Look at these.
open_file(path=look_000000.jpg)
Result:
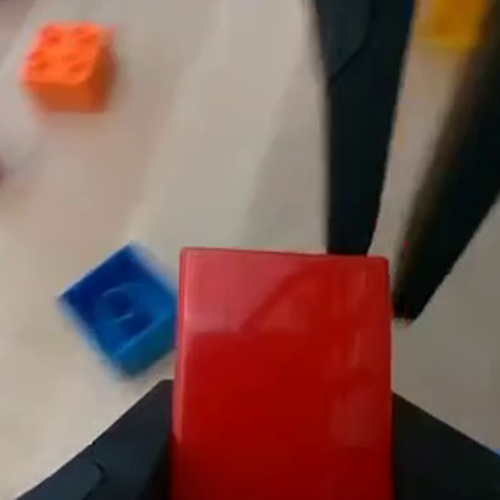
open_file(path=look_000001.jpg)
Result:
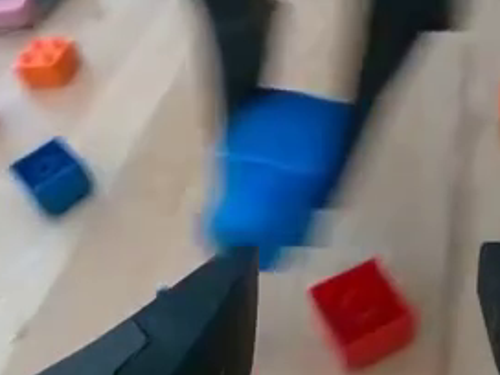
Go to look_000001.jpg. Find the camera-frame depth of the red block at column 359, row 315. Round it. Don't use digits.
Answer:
Nine inches
